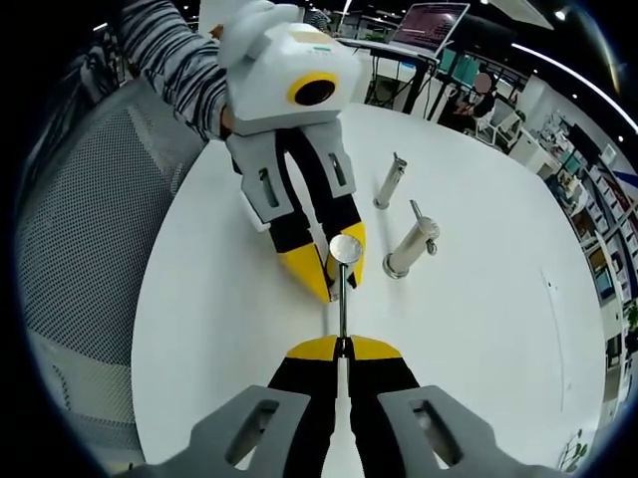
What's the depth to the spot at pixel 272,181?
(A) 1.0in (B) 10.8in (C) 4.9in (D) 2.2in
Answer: C
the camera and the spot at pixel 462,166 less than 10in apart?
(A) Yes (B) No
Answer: B
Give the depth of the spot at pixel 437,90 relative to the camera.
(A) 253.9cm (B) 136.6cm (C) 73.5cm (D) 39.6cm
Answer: B
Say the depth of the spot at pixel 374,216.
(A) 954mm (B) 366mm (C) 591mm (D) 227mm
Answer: D
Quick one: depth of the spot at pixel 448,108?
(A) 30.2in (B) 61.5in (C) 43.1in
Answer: B
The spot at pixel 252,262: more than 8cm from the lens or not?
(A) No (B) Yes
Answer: B
